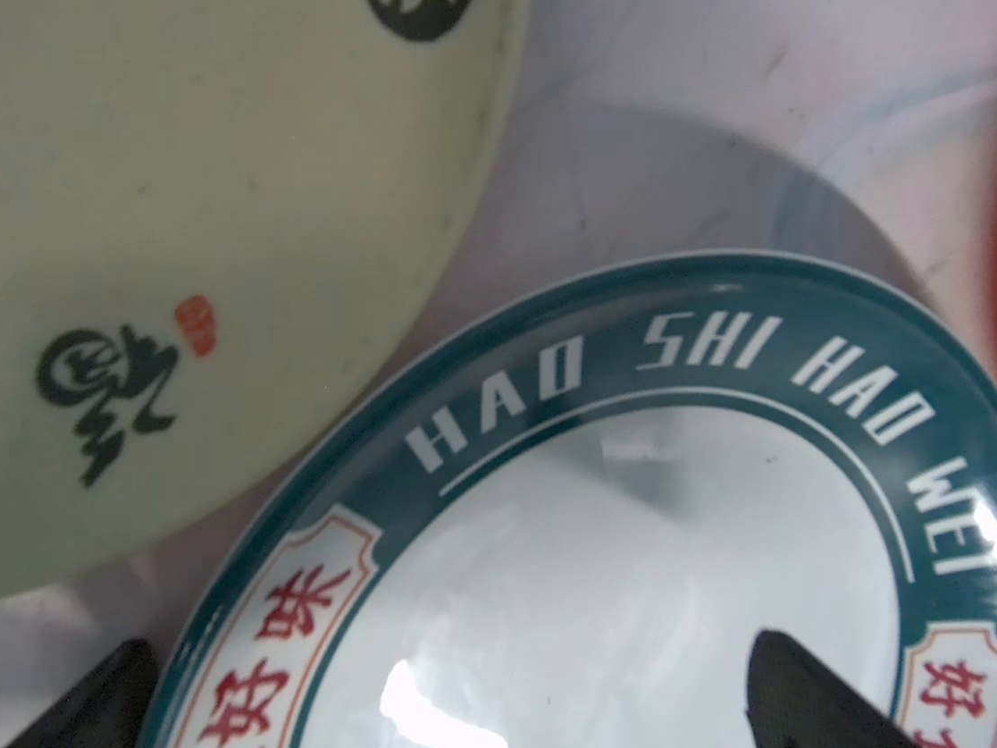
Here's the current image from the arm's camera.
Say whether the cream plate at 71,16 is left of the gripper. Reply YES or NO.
YES
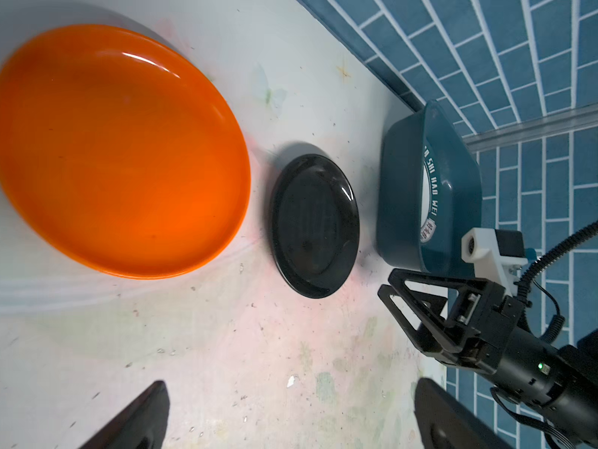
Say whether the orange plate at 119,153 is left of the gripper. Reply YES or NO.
YES
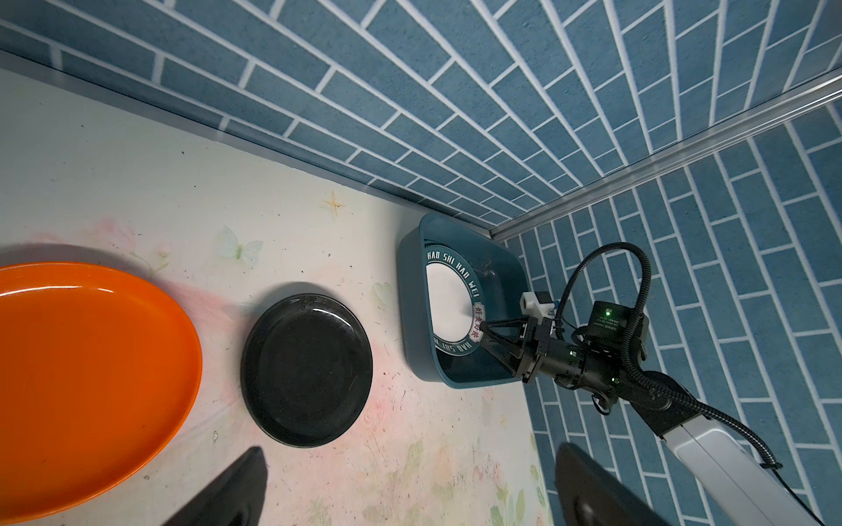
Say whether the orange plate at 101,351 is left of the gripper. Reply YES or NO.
YES
